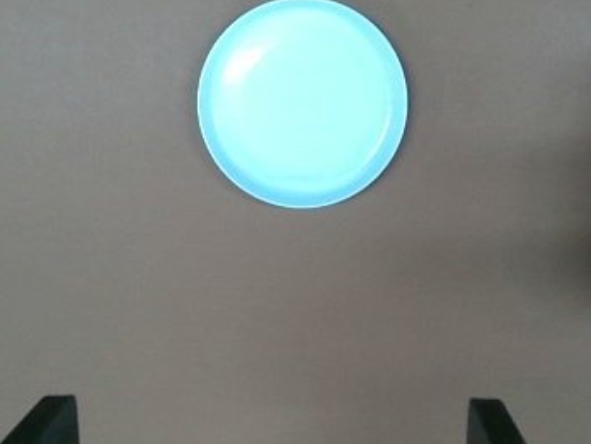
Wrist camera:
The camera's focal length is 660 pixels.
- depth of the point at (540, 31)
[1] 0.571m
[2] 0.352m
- [1] 0.571m
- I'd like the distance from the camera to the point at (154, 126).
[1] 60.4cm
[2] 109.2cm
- [1] 60.4cm
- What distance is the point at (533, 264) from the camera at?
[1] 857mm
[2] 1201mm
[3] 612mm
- [3] 612mm
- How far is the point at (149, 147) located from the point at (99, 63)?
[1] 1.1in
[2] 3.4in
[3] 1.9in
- [2] 3.4in
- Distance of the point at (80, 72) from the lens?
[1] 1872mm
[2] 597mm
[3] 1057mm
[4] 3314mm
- [2] 597mm
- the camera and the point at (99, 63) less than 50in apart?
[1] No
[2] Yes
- [2] Yes
